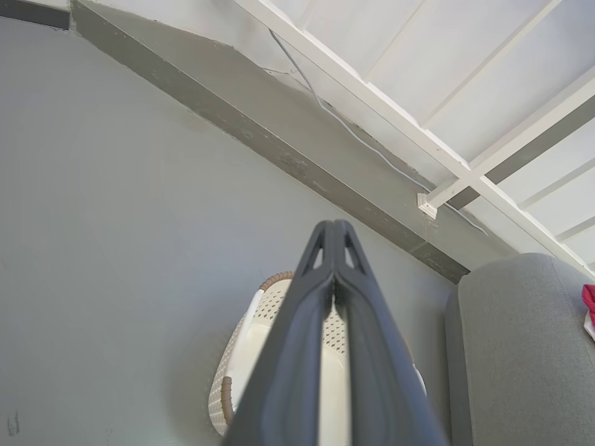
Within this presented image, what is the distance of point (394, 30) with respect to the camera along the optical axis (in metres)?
0.83

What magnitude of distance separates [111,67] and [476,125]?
1.05 metres

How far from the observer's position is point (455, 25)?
77.9cm

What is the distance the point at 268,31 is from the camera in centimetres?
82.3

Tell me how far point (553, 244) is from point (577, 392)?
24.71 inches

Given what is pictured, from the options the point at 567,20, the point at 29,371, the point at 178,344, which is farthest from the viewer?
the point at 567,20

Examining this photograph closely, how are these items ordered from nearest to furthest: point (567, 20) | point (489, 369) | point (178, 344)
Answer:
1. point (178, 344)
2. point (489, 369)
3. point (567, 20)

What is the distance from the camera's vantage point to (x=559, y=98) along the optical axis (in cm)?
62.9

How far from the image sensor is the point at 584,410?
395 millimetres

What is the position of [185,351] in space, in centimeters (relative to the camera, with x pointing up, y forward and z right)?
(-19.1, 46.5, -16.5)

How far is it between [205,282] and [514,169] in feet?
3.33

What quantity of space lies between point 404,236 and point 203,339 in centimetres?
59.0

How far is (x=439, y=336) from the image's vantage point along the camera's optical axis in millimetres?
755

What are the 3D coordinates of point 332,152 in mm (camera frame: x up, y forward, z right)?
(199, 828, 98)

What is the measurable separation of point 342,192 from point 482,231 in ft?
2.08

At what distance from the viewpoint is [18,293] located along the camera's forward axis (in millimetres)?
406

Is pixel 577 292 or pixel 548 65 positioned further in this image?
pixel 548 65

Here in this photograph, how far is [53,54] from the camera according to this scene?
2.054 ft

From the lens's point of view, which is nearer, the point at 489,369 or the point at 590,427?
the point at 590,427

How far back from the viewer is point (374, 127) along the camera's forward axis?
1028mm

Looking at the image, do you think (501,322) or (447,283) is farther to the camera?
(447,283)

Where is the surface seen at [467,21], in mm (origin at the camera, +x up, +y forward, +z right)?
(559, 766, 468)

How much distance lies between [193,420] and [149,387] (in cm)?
7.6
